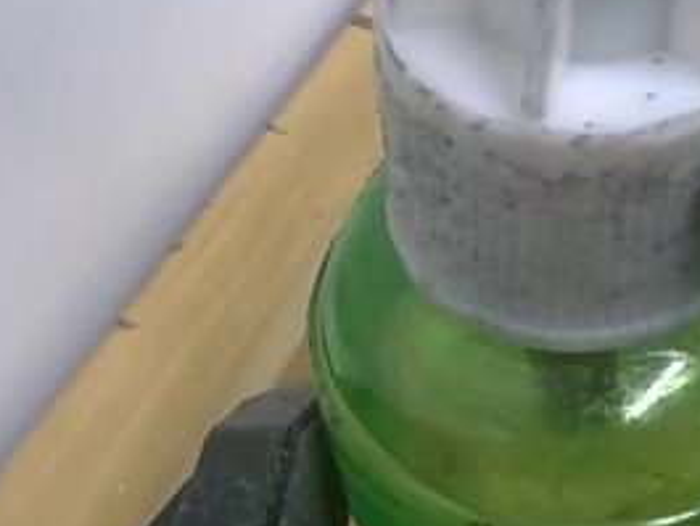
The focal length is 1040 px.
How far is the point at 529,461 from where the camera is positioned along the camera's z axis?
75 millimetres

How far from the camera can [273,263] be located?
31.9cm

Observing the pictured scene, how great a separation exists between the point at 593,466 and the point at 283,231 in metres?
0.26

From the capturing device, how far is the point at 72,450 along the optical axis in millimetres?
273

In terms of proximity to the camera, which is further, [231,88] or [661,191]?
[231,88]

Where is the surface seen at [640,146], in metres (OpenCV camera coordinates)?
(0.016, -0.007, 0.059)

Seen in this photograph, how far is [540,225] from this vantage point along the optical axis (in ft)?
0.20

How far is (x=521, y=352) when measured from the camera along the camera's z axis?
73 mm

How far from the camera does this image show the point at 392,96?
0.07 m

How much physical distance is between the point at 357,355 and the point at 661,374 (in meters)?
0.02

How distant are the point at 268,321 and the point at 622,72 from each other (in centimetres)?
24.6

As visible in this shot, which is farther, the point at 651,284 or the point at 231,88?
the point at 231,88

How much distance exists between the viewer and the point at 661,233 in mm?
63

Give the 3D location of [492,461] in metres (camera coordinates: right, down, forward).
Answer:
(0.010, 0.014, 0.075)

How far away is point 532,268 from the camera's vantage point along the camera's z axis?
6.5 centimetres

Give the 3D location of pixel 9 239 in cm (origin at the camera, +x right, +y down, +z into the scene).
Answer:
(-8.3, -0.5, 27.0)

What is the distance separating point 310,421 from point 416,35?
0.04m

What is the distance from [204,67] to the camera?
33.3 cm

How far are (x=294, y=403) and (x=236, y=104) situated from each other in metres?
0.28

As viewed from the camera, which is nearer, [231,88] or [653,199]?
[653,199]

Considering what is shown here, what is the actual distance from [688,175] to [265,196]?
11.18 inches
